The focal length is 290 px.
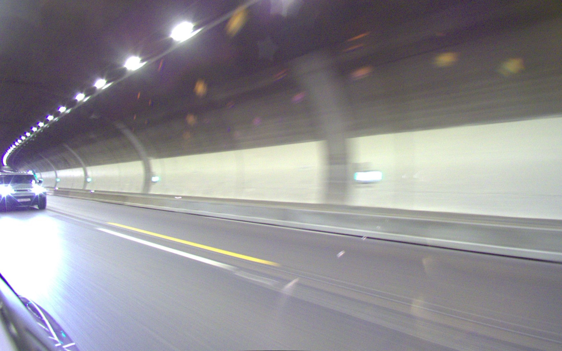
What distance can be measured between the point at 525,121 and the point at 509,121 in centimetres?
38

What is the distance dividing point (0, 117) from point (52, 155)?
58.0 ft

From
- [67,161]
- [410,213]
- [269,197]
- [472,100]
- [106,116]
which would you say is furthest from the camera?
[67,161]

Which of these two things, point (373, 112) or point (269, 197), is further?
point (269, 197)

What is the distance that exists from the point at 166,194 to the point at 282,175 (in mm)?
12478

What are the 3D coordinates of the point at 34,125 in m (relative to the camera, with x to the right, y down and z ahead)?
(-27.26, -5.42, 32.94)

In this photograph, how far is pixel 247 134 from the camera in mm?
16789

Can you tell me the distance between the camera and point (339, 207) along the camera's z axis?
1309cm

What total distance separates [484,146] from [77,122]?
31783 mm

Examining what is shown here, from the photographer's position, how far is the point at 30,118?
30.2m

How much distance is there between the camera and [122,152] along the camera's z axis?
28.6 m

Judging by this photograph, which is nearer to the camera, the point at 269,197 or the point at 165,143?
the point at 269,197

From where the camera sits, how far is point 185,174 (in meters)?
22.4

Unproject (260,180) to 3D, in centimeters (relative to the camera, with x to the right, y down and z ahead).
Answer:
(-91, 32, 1687)

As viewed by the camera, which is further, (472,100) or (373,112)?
(373,112)

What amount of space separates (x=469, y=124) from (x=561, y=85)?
2366 millimetres

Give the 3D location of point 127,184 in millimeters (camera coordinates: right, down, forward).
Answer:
(-15198, 953, 29780)

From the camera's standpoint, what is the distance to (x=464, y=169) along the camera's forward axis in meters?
10.3

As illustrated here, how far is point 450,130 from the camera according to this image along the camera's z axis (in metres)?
10.4

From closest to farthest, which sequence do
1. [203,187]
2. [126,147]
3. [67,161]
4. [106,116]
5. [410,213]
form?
[410,213] < [203,187] < [106,116] < [126,147] < [67,161]

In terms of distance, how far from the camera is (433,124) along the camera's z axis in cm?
1061

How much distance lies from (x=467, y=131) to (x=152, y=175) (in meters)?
23.9

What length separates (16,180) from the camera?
56.7 ft
